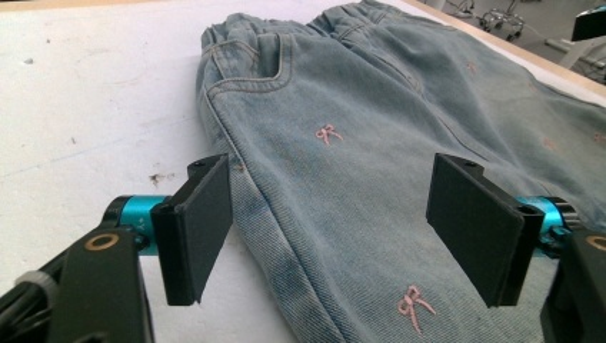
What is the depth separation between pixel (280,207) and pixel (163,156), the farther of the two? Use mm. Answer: Estimated 34 mm.
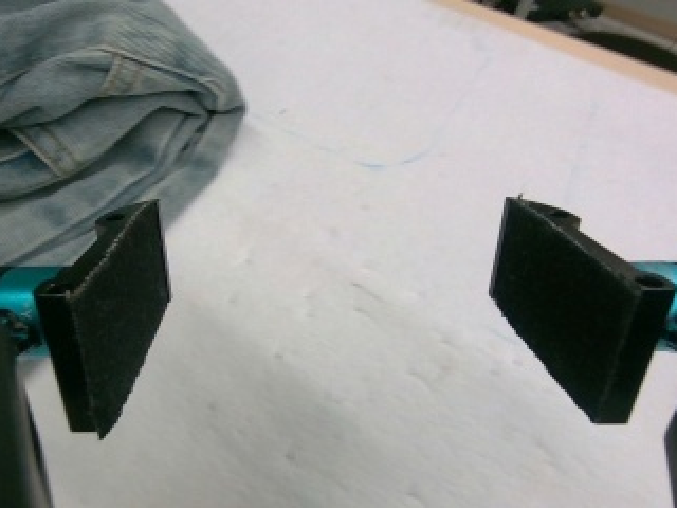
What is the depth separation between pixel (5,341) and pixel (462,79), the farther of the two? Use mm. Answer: Estimated 232 mm.
